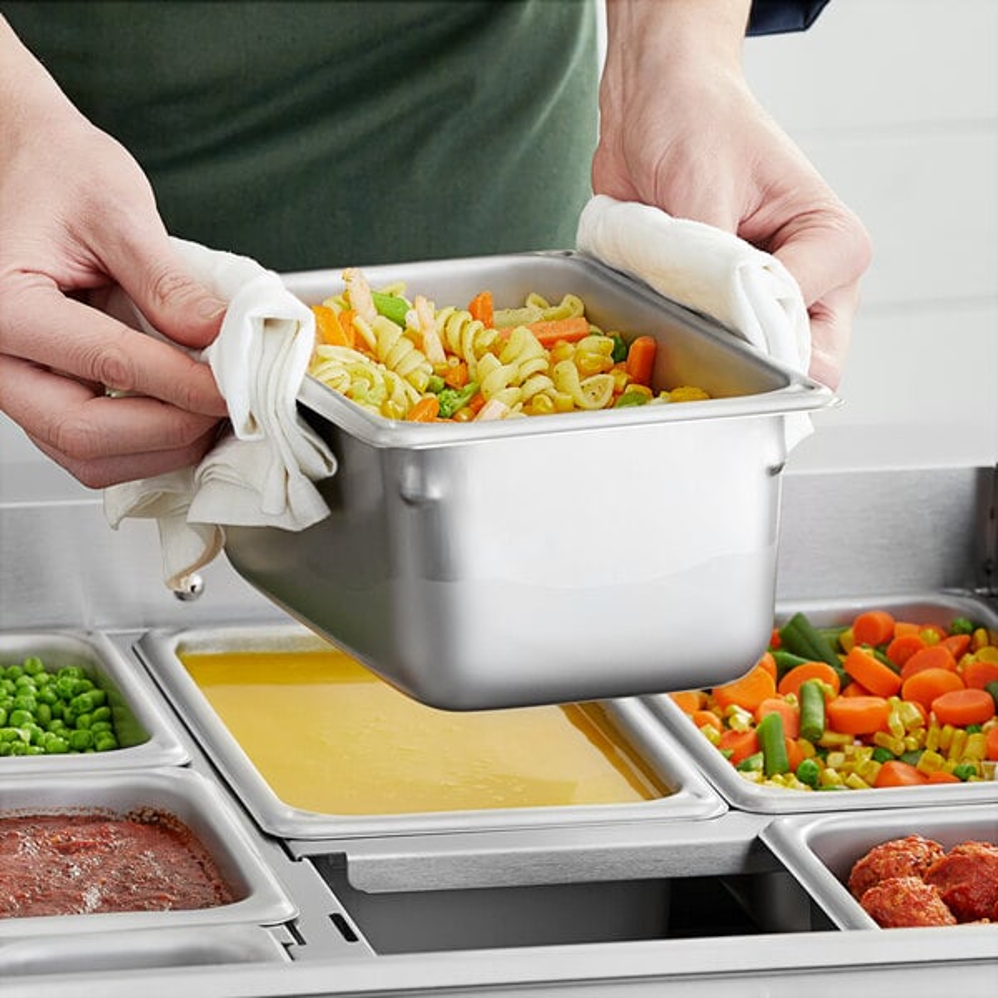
Could you tell me whether the folded white towel located at <255, 416> would fit into a gap 4 centimeters wide? True or false?
Answer:
false
Jaw opening for the green vegetable located at <772, 744>? Answer in a sentence.
Answer:
It's about 1.0 centimeters across.
Give me the range from the camera to the folded white towel located at <255, 416>. Tell me briefly.
Answer:
Close to 98.2 centimeters.
